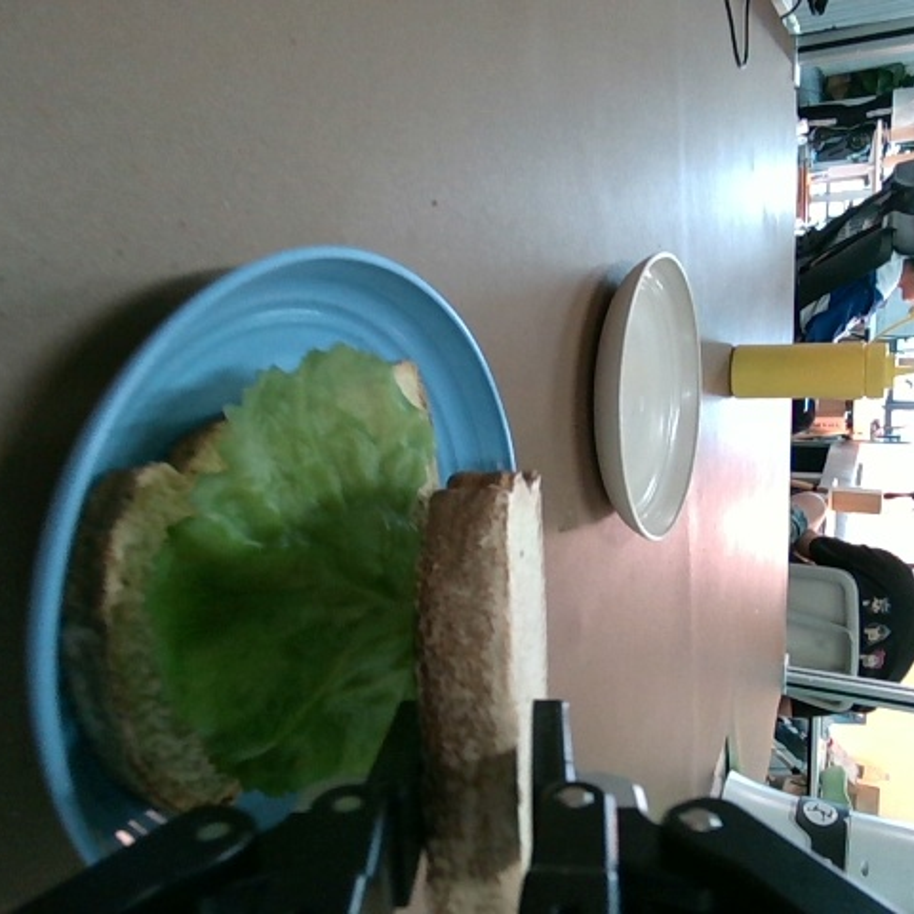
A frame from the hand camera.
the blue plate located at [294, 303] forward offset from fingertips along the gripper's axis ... 6.4 cm
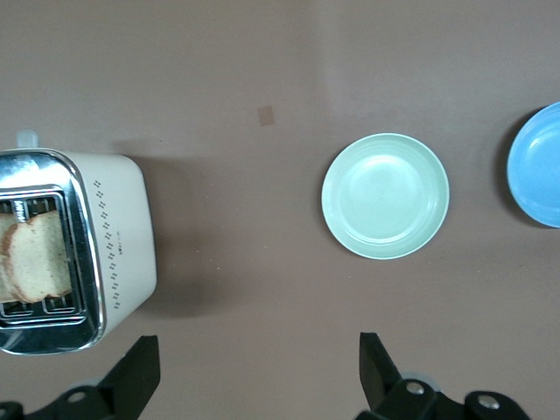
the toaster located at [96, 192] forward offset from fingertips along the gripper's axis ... 25.6 cm
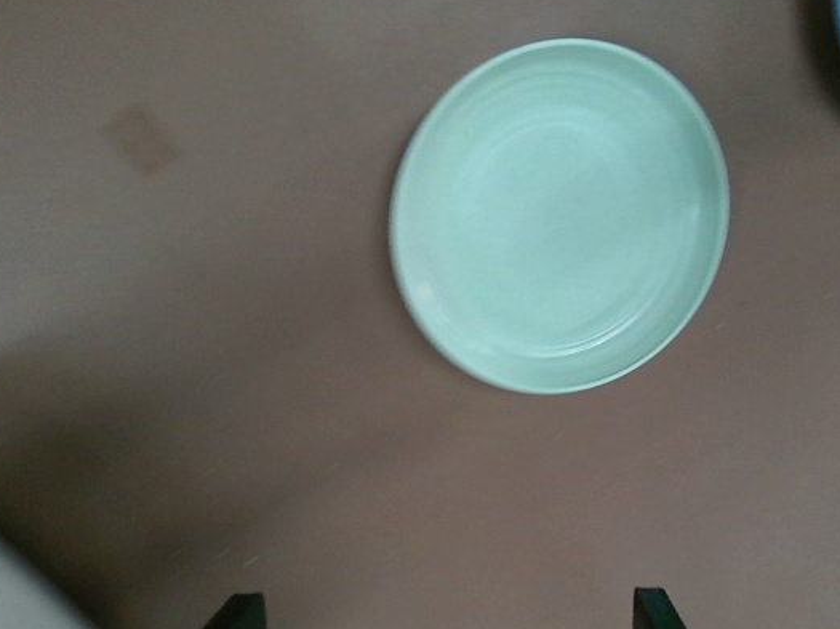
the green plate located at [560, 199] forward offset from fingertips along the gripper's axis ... 21.9 cm
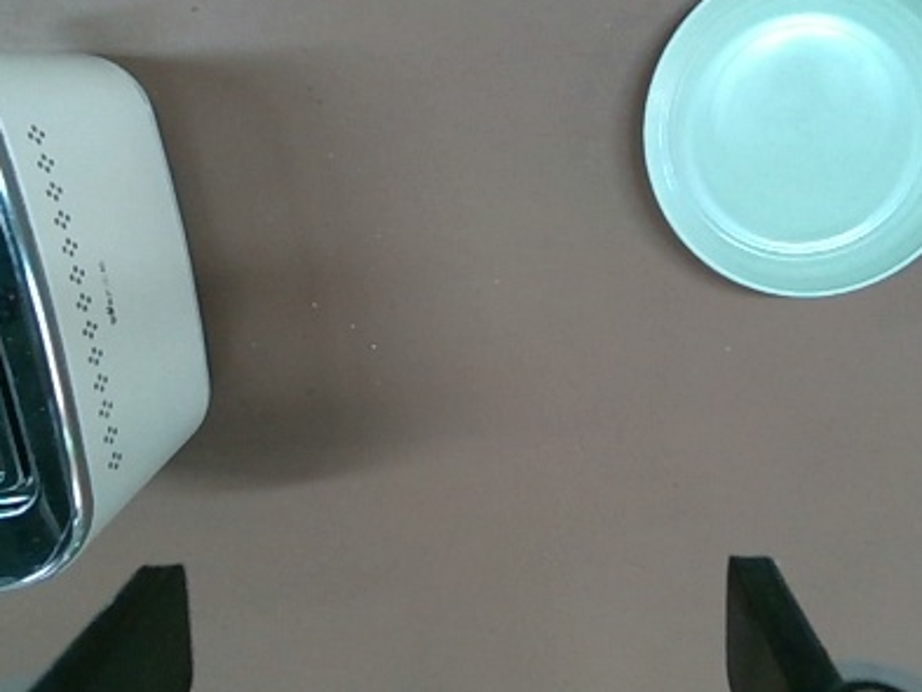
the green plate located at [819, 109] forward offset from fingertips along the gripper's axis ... 38.9 cm
